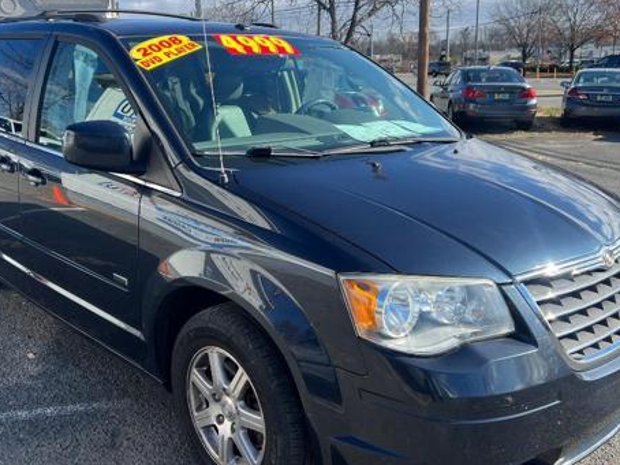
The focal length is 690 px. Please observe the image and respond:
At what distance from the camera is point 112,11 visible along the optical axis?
4.03 meters

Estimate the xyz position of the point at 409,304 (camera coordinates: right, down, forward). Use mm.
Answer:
(305, 220, 2146)

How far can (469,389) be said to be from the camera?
2066 millimetres

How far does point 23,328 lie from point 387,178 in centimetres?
282

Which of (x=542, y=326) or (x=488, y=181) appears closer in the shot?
(x=542, y=326)

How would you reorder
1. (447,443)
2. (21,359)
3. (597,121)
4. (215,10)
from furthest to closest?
(215,10)
(597,121)
(21,359)
(447,443)

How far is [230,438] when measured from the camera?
2655mm

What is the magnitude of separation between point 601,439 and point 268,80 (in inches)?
85.8

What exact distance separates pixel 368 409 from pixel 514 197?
1080mm

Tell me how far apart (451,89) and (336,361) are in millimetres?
15334

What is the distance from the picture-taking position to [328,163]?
2909 millimetres

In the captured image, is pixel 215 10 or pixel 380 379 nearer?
pixel 380 379

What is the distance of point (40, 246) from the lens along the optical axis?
3.64 m

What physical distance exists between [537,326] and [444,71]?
199ft

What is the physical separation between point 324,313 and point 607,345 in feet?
3.30

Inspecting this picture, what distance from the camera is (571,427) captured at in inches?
89.8

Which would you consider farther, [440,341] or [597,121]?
[597,121]

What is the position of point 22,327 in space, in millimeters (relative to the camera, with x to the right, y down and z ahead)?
(-1863, 614, 4422)

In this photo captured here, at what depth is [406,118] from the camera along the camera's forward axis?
3737 mm

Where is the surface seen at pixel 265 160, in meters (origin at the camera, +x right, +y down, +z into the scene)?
(-0.19, -0.30, 2.85)

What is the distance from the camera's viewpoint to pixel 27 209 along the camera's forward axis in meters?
3.70

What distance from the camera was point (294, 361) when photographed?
7.47 ft

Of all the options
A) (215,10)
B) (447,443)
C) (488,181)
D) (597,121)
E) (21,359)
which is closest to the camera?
(447,443)
